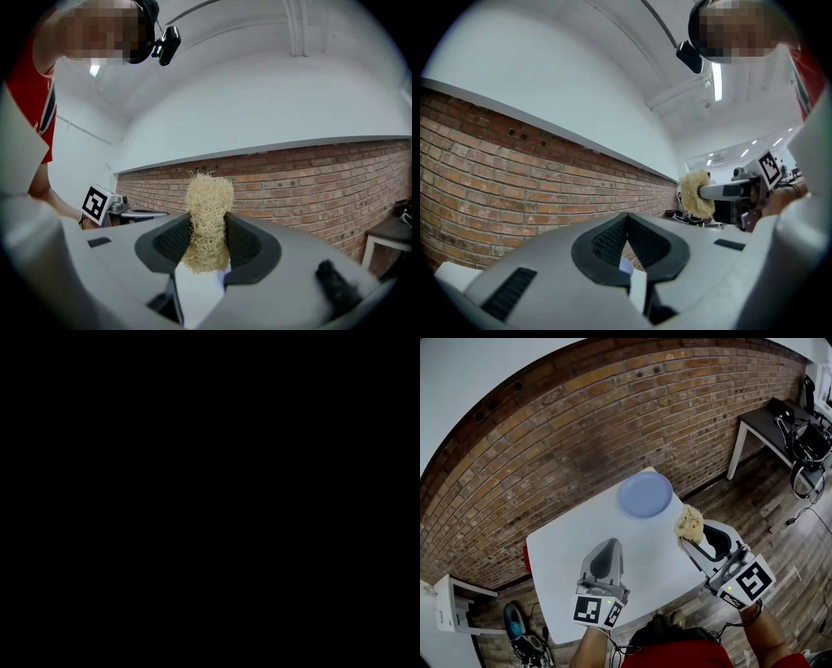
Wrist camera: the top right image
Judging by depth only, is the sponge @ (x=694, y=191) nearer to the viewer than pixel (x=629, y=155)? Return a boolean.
true
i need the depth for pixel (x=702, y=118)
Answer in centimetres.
244.0 cm
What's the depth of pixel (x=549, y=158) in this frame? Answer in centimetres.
47.9 cm
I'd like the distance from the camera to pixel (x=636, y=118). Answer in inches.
46.6 in
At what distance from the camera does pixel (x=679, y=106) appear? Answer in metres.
2.133 m
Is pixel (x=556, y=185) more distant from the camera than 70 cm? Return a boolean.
false
